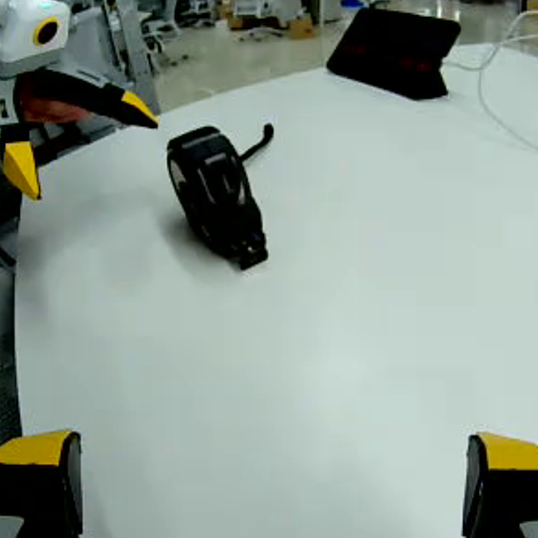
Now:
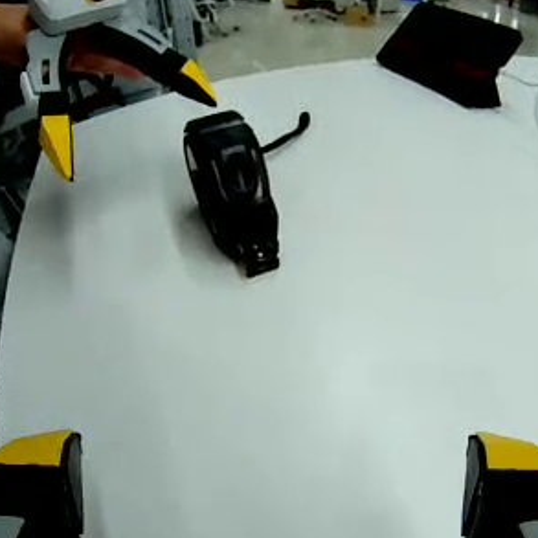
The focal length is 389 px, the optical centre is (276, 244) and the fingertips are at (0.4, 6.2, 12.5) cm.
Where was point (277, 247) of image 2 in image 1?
[264, 240]
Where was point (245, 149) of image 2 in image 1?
[226, 157]
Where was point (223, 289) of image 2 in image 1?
[217, 284]
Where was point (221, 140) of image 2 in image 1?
[203, 151]
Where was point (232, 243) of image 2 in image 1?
[223, 242]
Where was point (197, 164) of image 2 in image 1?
[183, 175]
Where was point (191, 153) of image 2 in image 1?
[177, 166]
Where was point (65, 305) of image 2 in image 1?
[74, 320]
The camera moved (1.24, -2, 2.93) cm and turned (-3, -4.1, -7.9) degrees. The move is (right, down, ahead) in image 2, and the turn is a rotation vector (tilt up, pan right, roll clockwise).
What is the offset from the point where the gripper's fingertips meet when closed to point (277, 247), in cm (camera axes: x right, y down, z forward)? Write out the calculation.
Match in image 1: (264, 240)
Lens distortion: small
With the camera's turn undone = (264, 240) rotated by (3, 4.1, 7.9) degrees = (294, 220)
Shift in y = 220 - 247 = -27 px
Pixels from centre = 220 - 244 = -24 px
Depth = (focal length * move down - pixels from centre * move ahead) / shift = (389 * (-2) - (-24) * 2.93) / (-27) = (-778 - (-70.32)) / (-27) = -707.68 / (-27) = 26.2 cm
Right of the camera = (x - centre x) * depth / focal length = (277 - 276) * 26.2 / 389 = 0.1 cm
Down from the camera = (y - centre y) * depth / focal length = (247 - 244) * 26.2 / 389 = 0.2 cm
From the fingertips = (right, down, depth) - fingertips = (0.1, 0.2, 26.2) - (0.4, 6.2, 12.5) = (-0.3, -6.0, 13.7) cm
Between the fingers? no
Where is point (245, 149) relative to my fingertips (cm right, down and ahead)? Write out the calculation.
Match in image 1: (226, 157)
Lens distortion: small
With the camera's turn undone = (226, 157) rotated by (3, 4.1, 7.9) degrees = (267, 132)
Shift in x = 267 - 245 = 22 px
Pixels from centre = 267 - 276 = -9 px
Depth = (focal length * move right - pixels from centre * move ahead) / shift = (389 * 1.24 - (-9) * 2.93) / 22 = (482.36 - (-26.37)) / 22 = 508.73 / 22 = 23.1 cm
Right of the camera ~ -1.9 cm
Down from the camera ~ -5.8 cm
From the fingertips = (right, down, depth) - fingertips = (-1.9, -5.8, 23.1) - (0.4, 6.2, 12.5) = (-2.3, -12.0, 10.6) cm
Between the fingers? no
